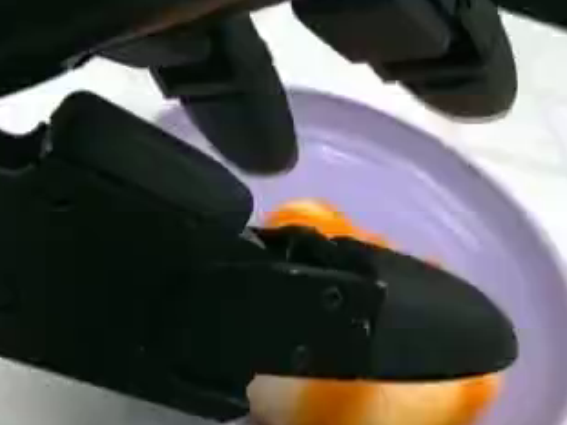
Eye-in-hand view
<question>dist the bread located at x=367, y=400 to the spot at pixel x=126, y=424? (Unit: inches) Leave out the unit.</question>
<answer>2.9</answer>
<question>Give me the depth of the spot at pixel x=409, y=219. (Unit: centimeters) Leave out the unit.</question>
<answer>34.2</answer>
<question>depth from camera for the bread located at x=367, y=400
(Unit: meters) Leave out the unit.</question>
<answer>0.226</answer>
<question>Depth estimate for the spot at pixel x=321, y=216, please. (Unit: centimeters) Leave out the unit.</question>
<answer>28.4</answer>
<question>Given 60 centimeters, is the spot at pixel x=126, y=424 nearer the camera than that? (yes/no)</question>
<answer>yes</answer>
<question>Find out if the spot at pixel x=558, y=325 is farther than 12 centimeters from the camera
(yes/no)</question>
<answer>yes</answer>
